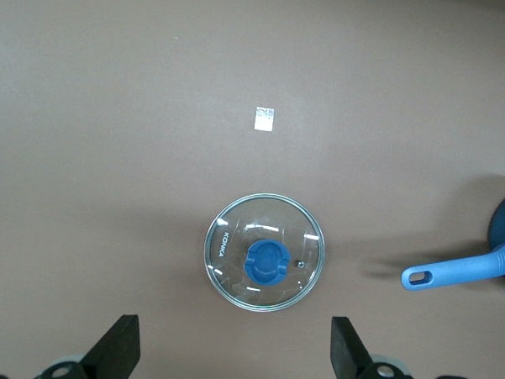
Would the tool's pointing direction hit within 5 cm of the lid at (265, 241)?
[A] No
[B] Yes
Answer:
B
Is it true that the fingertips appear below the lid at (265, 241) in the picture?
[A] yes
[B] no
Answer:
A
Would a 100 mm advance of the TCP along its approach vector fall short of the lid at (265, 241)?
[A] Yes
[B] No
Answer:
A
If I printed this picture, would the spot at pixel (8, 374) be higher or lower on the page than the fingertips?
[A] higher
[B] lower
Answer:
B
